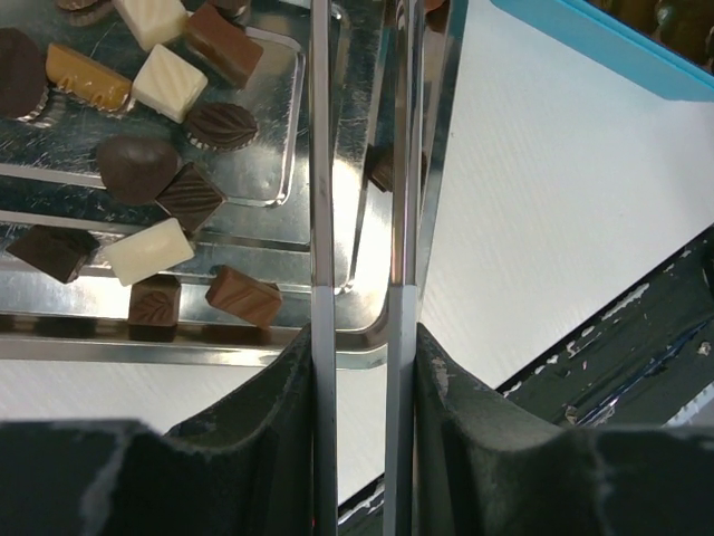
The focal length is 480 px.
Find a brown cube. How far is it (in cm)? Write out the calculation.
Pixel: (240, 295)
Edge pixels: (212, 282), (277, 311)
Size in pixels = √((277 - 212)² + (311 - 282)²) = 71 px
Physical size ≈ 3.7 cm
Depth = focal length × physical size / size in pixels = 480 × 3.7 / 71 = 25.0 cm
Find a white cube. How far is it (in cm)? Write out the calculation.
Pixel: (171, 83)
Edge pixels: (153, 107), (184, 60)
Size in pixels = √((184 - 153)² + (107 - 60)²) = 56 px
Physical size ≈ 2.6 cm
Depth = focal length × physical size / size in pixels = 480 × 2.6 / 56 = 22.3 cm
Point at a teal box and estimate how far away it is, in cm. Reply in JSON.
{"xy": [571, 21], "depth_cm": 26.4}
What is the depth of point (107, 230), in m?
0.236
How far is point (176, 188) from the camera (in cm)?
22.8
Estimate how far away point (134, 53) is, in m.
0.227
